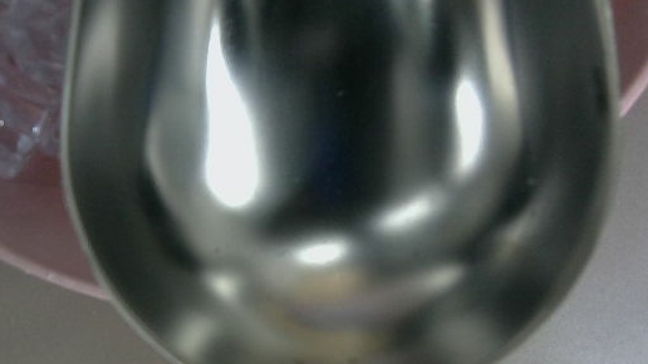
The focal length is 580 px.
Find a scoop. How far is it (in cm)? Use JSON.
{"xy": [337, 183], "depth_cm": 11.1}
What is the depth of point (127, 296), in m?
0.108
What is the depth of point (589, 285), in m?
0.274
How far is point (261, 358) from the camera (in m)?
0.108
